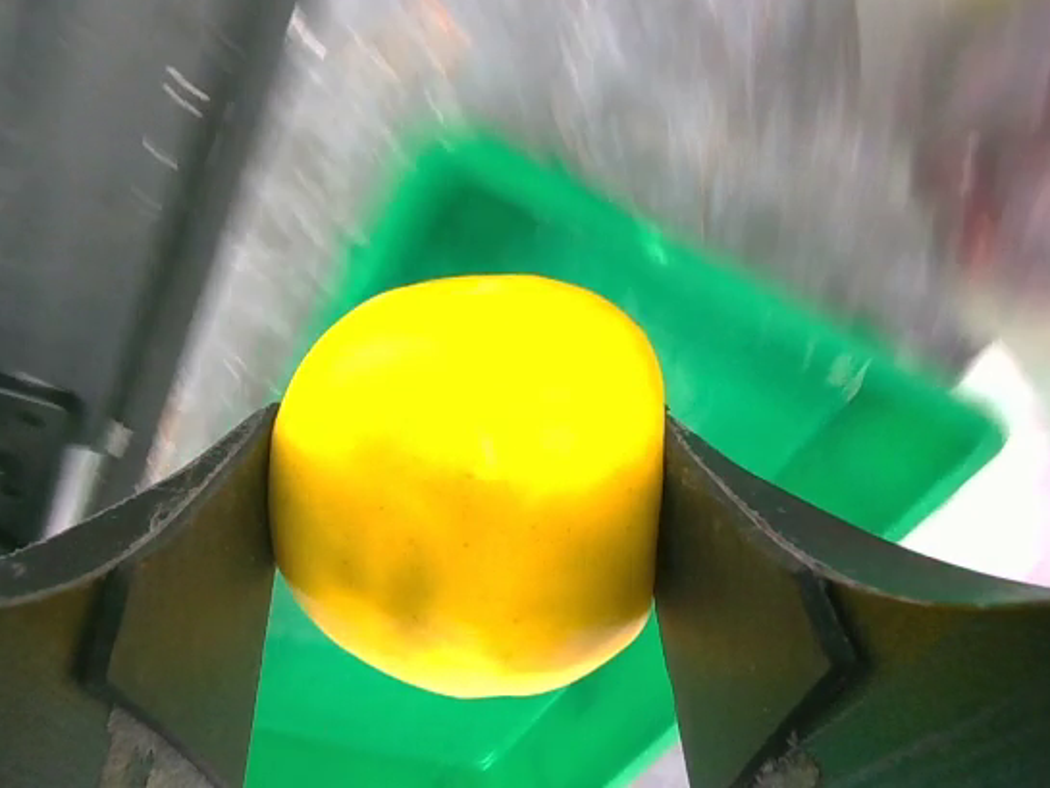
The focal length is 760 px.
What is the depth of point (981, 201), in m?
0.29
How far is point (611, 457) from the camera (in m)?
0.12
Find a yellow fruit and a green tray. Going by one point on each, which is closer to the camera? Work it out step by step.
Yellow fruit: pixel (467, 436), depth ≈ 11.2 cm
Green tray: pixel (800, 401), depth ≈ 33.1 cm
Compare the depths: 11.2 < 33.1
Answer: yellow fruit
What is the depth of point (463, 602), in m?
0.11
